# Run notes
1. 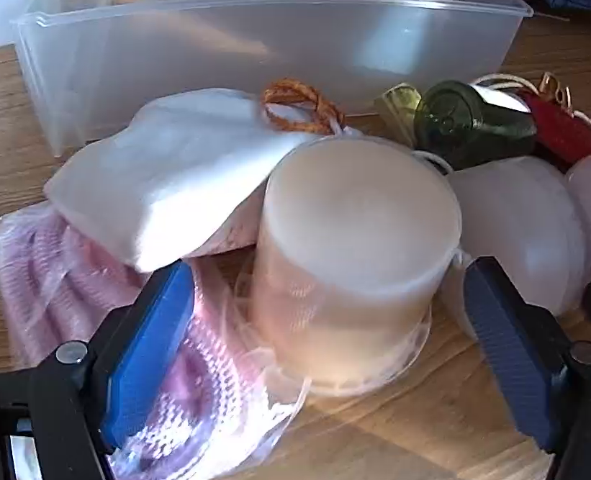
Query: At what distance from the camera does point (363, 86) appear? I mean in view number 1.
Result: 8.5 inches
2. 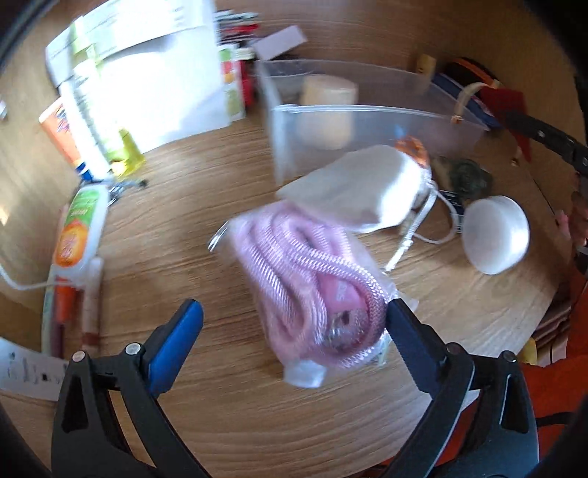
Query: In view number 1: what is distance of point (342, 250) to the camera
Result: 4.1 inches
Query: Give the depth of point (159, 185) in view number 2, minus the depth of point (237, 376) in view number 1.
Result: 3.2 inches
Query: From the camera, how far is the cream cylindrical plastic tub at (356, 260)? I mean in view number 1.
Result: 4.1 inches
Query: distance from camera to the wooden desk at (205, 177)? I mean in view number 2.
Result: 7.9 inches
